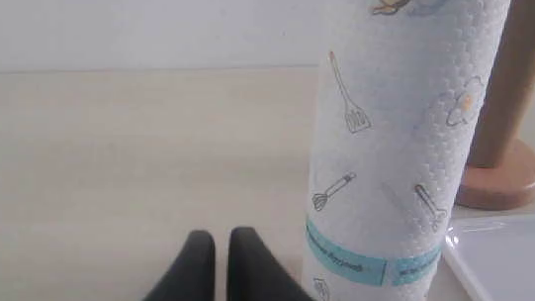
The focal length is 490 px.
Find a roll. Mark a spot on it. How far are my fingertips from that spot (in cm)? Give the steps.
Where the fingertips would meet: pixel (228, 286), depth ≈ 12.0 cm
Roll: pixel (401, 139), depth ≈ 22.1 cm
Forward = object depth - fingertip depth = 22.1 - 12.0 = 10.1 cm
Right of the fingertips ≈ 8.0 cm
Down from the fingertips ≈ -4.0 cm
Straight-line distance = √(forward² + right² + down²) = √(10.1² + 8.0² + (-4.0)²) = 13.5 cm
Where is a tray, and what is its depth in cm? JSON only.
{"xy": [510, 287], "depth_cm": 34.5}
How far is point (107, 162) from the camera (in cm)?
47.9
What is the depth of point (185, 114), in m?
0.564
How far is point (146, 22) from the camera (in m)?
0.627
